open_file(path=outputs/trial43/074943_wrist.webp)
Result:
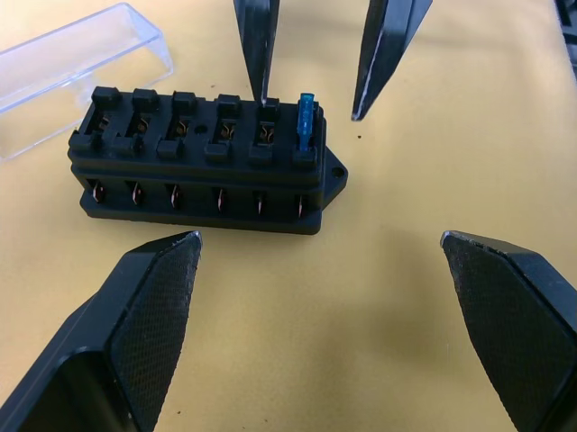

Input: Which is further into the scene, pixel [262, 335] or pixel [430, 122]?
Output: pixel [430, 122]
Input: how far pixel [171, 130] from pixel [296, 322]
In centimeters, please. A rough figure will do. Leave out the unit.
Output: 8
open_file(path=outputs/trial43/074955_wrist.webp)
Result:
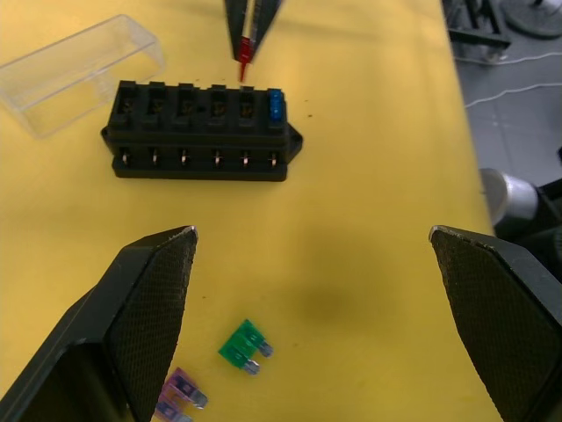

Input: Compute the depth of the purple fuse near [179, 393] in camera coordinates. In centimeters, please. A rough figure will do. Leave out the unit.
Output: 13
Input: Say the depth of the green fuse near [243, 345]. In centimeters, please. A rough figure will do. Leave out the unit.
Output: 14
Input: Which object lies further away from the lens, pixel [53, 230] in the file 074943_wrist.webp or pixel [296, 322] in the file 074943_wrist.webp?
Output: pixel [53, 230] in the file 074943_wrist.webp
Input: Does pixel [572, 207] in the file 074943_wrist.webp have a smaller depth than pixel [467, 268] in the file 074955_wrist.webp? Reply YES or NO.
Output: NO
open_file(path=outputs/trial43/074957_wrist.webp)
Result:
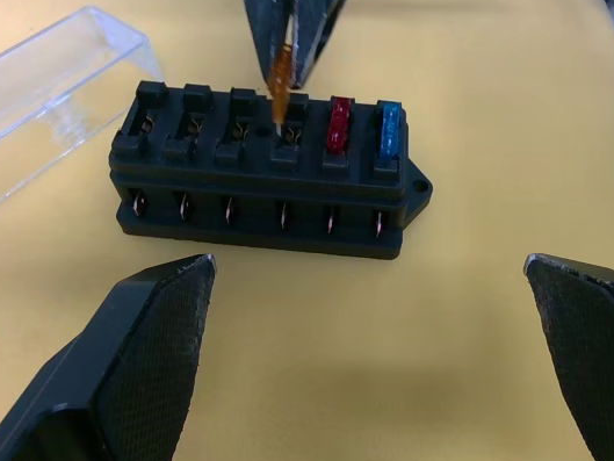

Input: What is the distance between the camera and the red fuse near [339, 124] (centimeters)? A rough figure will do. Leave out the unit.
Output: 14
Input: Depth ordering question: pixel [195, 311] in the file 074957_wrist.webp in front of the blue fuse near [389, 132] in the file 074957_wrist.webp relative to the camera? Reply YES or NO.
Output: YES
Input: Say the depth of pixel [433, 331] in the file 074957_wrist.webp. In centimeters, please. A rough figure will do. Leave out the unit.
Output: 13
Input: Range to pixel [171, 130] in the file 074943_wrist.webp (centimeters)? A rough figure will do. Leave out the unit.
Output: 13
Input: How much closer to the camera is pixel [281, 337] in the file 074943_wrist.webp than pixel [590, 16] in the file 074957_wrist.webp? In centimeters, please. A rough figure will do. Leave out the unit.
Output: 11
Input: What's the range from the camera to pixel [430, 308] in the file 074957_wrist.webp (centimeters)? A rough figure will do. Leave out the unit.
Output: 13
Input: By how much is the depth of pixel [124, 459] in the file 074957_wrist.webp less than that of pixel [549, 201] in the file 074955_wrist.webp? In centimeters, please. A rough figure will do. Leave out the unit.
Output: 29
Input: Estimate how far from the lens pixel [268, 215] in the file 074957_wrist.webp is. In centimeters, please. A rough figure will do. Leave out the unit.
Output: 15
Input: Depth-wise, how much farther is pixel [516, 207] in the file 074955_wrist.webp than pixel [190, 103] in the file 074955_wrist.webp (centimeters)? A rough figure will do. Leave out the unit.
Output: 18
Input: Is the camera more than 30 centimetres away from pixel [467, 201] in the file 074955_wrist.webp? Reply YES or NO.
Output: NO
